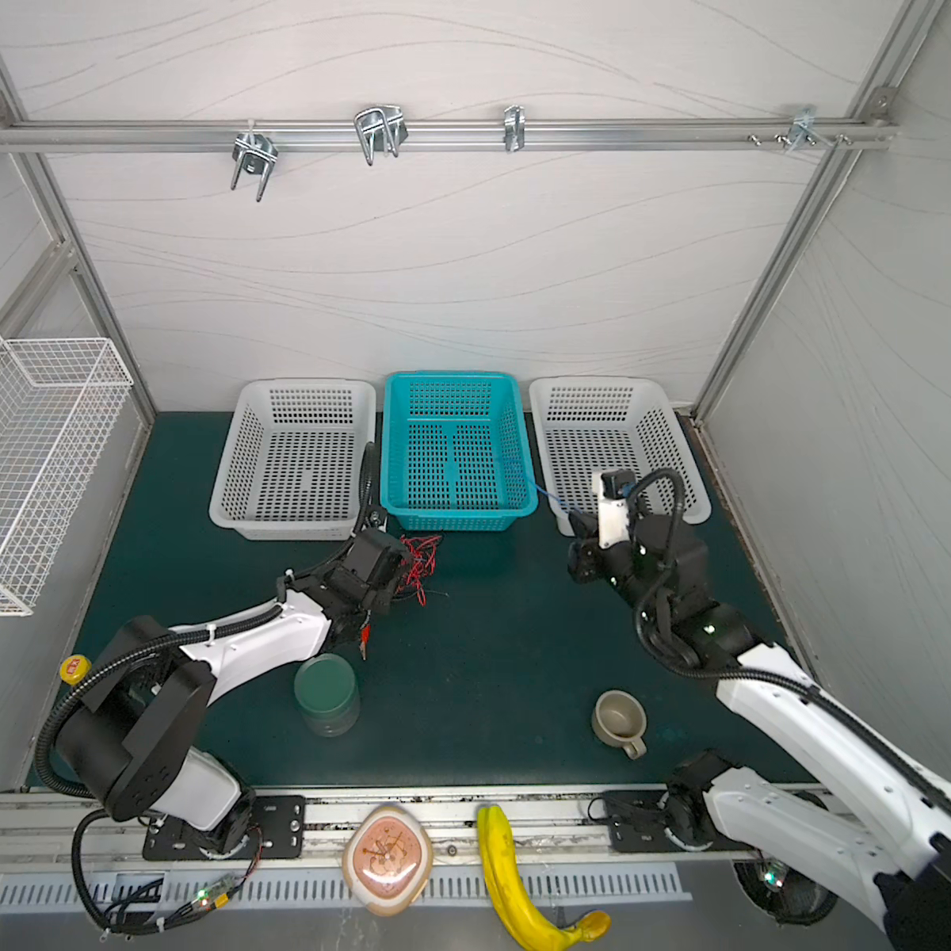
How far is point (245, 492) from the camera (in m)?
1.074
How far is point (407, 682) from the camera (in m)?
0.880
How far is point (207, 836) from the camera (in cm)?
62.7
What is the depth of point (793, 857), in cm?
55.8
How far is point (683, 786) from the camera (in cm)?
67.4
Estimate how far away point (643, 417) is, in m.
1.175
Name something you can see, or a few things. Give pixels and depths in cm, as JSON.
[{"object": "pink round toy dish", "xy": [389, 860], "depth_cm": 70.4}, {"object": "beige ceramic mug", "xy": [620, 717], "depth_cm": 84.1}, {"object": "green cylindrical container", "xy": [327, 699], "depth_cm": 75.2}, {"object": "yellow banana", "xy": [498, 861], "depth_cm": 67.9}]
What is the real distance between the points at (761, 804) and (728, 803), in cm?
3.4
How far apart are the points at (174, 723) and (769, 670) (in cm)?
51.6
